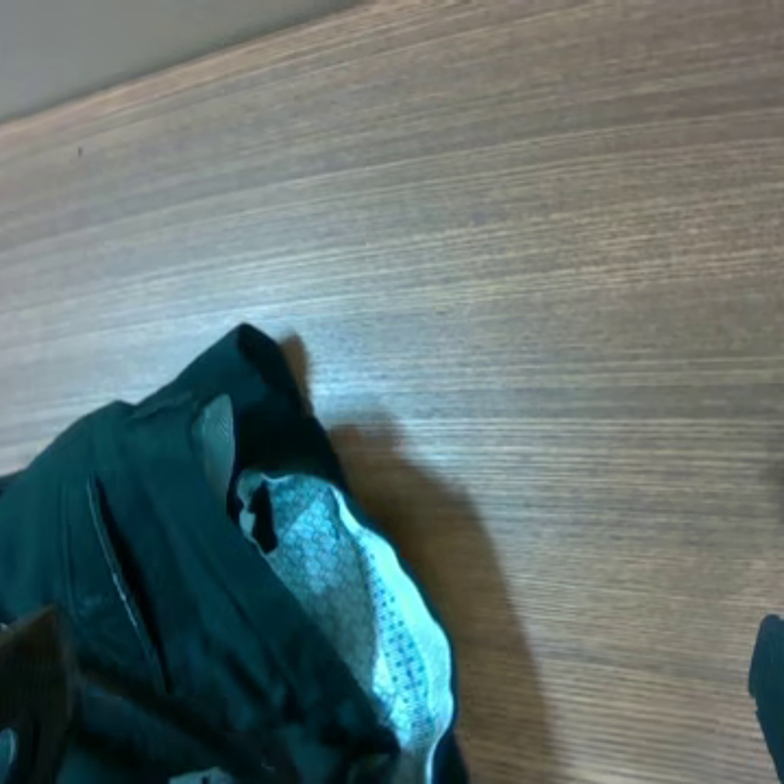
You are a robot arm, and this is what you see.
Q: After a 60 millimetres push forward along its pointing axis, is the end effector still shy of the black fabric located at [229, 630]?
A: Yes
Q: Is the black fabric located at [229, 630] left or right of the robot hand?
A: left
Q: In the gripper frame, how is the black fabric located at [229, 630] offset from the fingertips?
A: 77 millimetres to the left / 125 millimetres down / 135 millimetres forward
